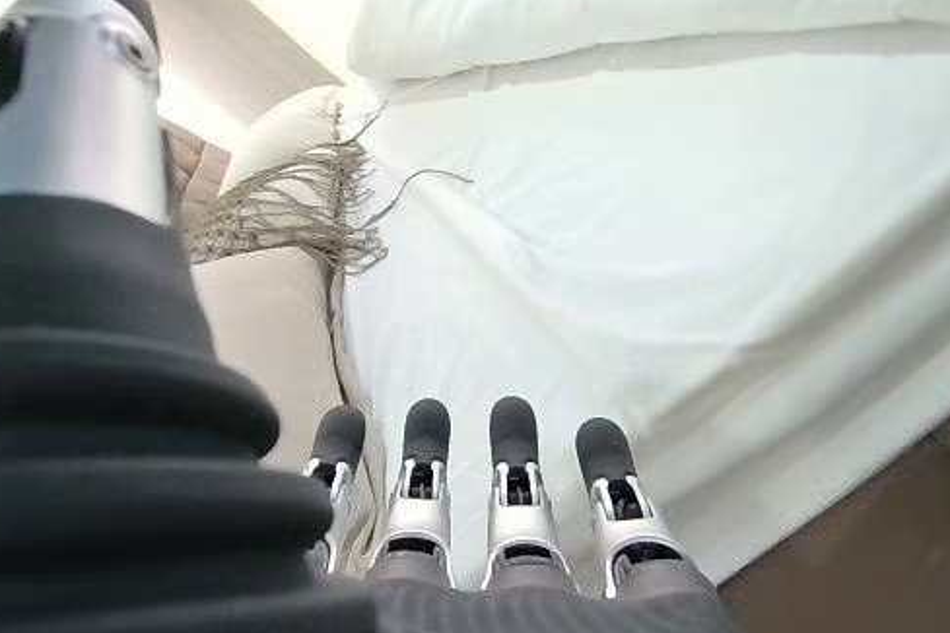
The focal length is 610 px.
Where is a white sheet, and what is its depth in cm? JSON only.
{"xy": [764, 251], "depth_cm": 42.7}
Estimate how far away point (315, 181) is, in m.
1.144
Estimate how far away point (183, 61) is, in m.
2.466
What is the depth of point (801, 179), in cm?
43.4
